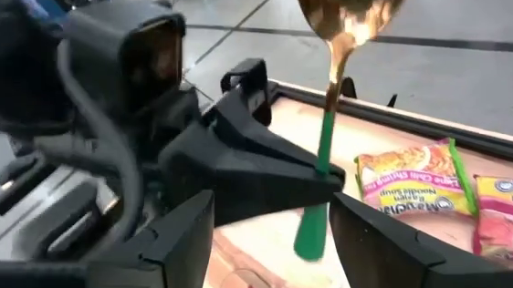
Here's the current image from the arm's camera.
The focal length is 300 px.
The forward distance from the fingertips along the gripper's pointing direction to the spoon is 2.0 centimeters.
The forward distance from the fingertips along the gripper's pointing direction to the red ramen pack seen at x=506, y=235 is 17.7 centimeters.
Depth aside, aligning with the red ramen pack seen at x=506, y=235 needs a move of 27.6 centimeters right and 14.3 centimeters down.
The lateral shift required before the jaws line up with the spoon is 2.6 centimeters right.
The gripper's vertical error to the spoon, expressed in its own frame, is 6.5 centimeters up.
